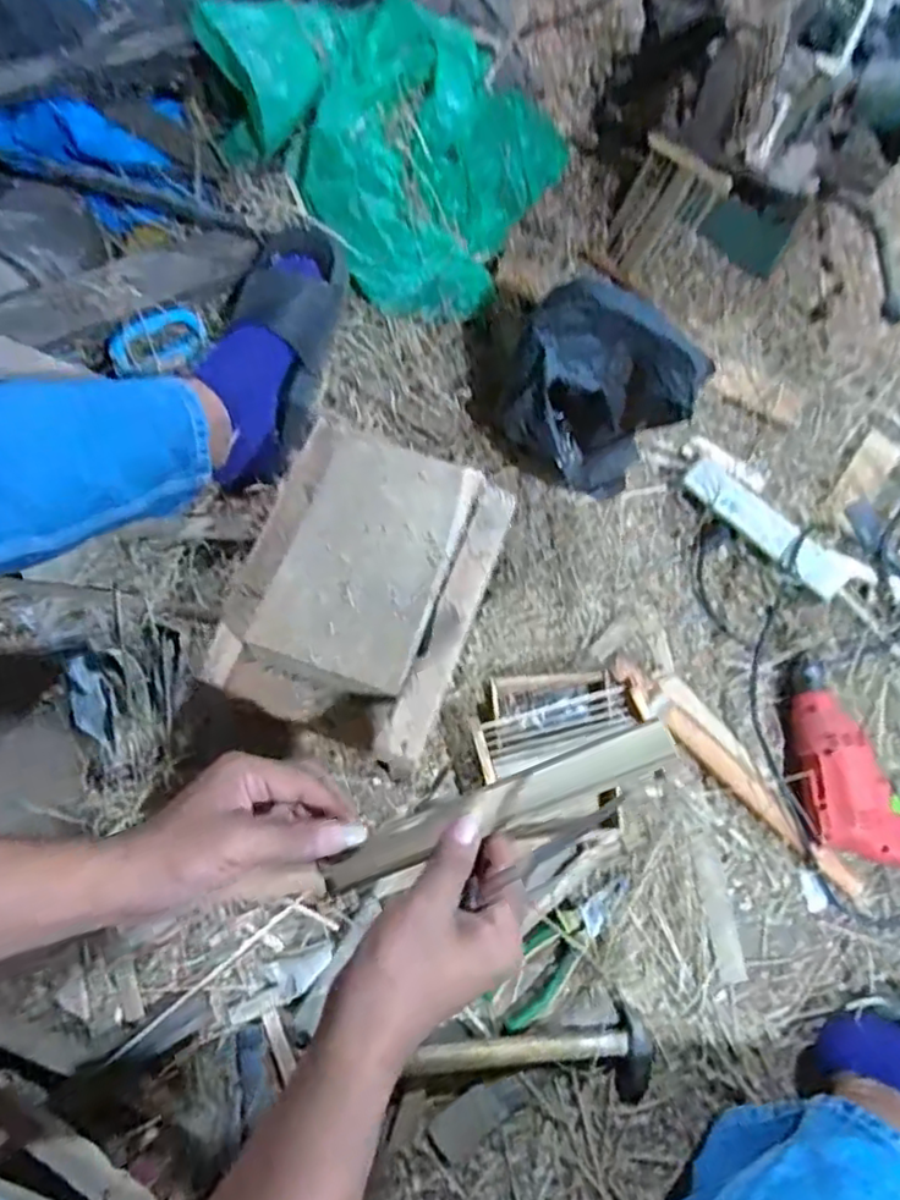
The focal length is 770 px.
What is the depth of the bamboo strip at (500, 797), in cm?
44.1
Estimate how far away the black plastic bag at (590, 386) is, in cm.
75.7
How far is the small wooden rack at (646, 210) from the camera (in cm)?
89.2
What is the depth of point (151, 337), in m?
0.828
